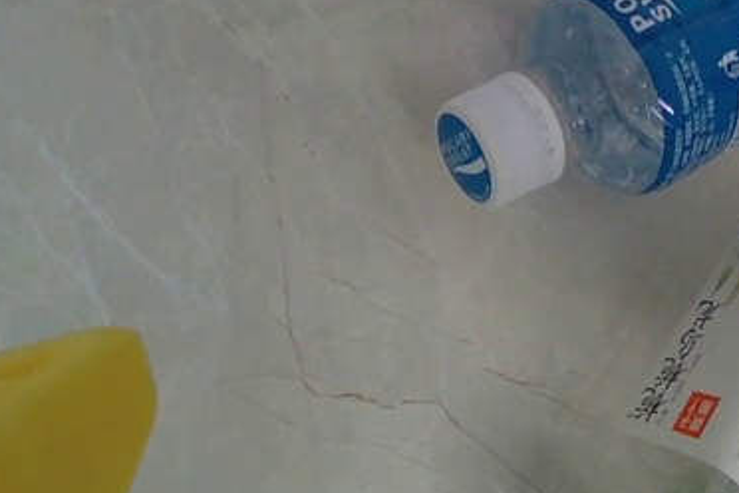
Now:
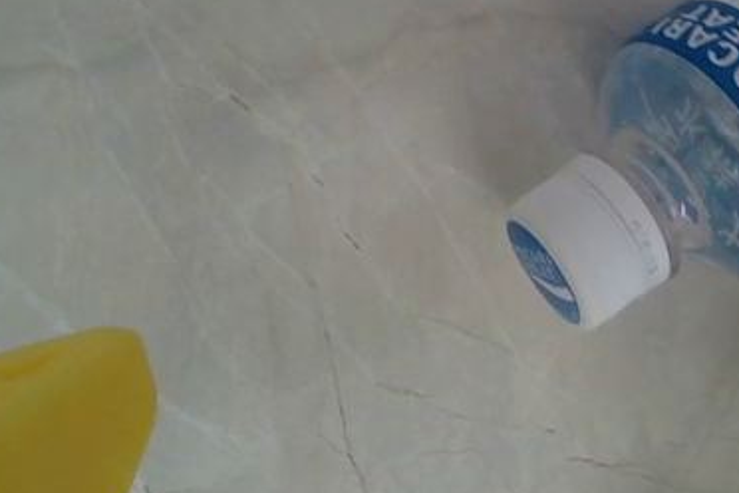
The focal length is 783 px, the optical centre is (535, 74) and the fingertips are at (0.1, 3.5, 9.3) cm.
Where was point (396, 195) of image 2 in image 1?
[347, 118]
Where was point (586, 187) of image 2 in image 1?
[504, 87]
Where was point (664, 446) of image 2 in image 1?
[568, 374]
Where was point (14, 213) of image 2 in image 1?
[41, 82]
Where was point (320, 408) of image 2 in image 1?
[268, 283]
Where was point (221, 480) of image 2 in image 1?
[178, 330]
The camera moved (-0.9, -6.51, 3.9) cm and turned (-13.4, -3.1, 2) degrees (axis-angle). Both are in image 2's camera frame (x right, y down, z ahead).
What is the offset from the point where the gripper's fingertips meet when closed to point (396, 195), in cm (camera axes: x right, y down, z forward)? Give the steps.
Same point in image 1: (347, 118)
Lens distortion: small
Corrected for the turn = (347, 118) rotated by (13.4, 3.1, -2) degrees = (388, -60)
Shift in y = -60 - 195 = -255 px
Pixels from centre = -60 - 74 = -134 px
Depth = (focal length * move down - pixels from centre * move ahead) / shift = (783 * (-6.51) - (-134) * 3.9) / (-255) = (-5097.33 - (-522.6)) / (-255) = -4574.73 / (-255) = 17.9 cm
Right of the camera = (x - centre x) * depth / focal length = (396 - 535) * 17.9 / 783 = -3.2 cm
Down from the camera = (y - centre y) * depth / focal length = (195 - 74) * 17.9 / 783 = 2.8 cm
Offset = (right, down, depth) - fingertips = (-3.2, 2.8, 17.9) - (0.1, 3.5, 9.3) = (-3.3, -0.7, 8.6) cm
Would closing now pinch that exact spot? no
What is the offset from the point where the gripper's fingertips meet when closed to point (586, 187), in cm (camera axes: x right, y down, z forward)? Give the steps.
Same point in image 1: (504, 87)
Lens distortion: small
Corrected for the turn = (504, 87) rotated by (13.4, 3.1, -2) degrees = (544, -98)
Shift in y = -98 - 187 = -285 px
Pixels from centre = -98 - 74 = -172 px
Depth = (focal length * move down - pixels from centre * move ahead) / shift = (783 * (-6.51) - (-172) * 3.9) / (-285) = (-5097.33 - (-670.8)) / (-285) = -4426.53 / (-285) = 15.5 cm
Right of the camera = (x - centre x) * depth / focal length = (586 - 535) * 15.5 / 783 = 1.0 cm
Down from the camera = (y - centre y) * depth / focal length = (187 - 74) * 15.5 / 783 = 2.2 cm
Offset = (right, down, depth) - fingertips = (1.0, 2.2, 15.5) - (0.1, 3.5, 9.3) = (0.9, -1.3, 6.2) cm
Would closing now pinch that exact spot? no
